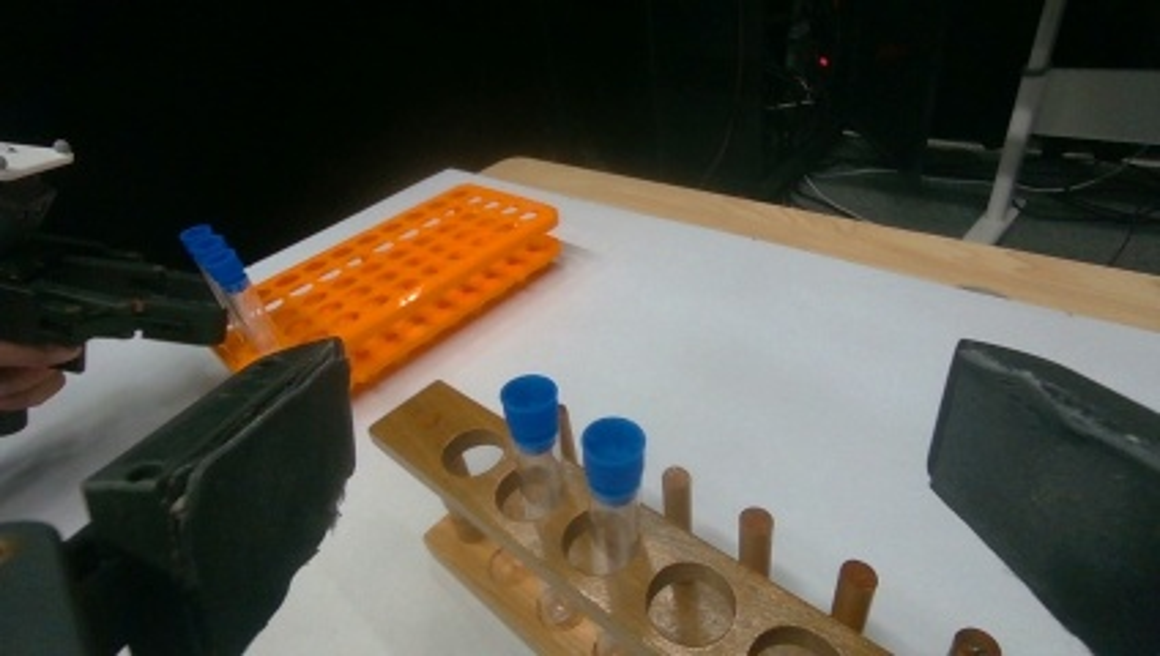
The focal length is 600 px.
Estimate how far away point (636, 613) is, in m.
0.152
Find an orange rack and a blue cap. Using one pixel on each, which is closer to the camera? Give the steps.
Orange rack: pixel (400, 282), depth ≈ 39.9 cm
Blue cap: pixel (614, 435), depth ≈ 15.2 cm
Depths: 15.2 < 39.9
Closer: blue cap
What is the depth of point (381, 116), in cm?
121.1
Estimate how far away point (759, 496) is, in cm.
27.5
